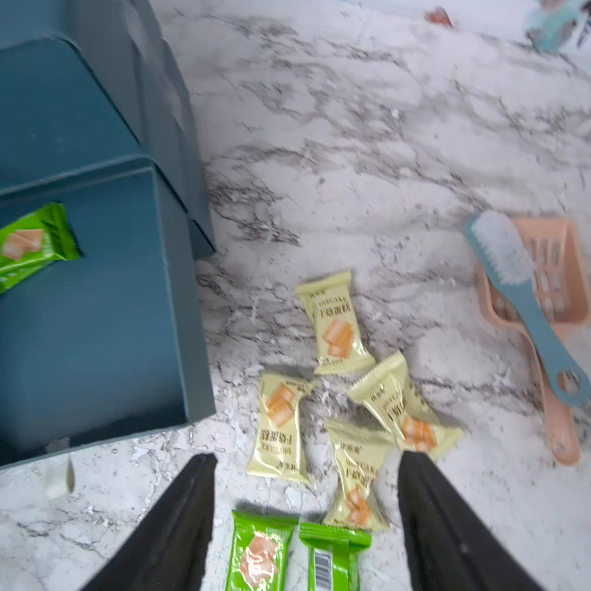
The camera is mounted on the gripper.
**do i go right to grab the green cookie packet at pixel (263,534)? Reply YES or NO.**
NO.

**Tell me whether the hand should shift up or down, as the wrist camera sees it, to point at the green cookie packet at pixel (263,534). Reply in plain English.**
As shown by the wrist cam, the gripper reaches the green cookie packet at pixel (263,534) in aim by moving down.

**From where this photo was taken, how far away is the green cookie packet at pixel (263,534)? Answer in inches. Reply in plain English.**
Seen from the camera, the green cookie packet at pixel (263,534) lies at a depth of 10.4 in.

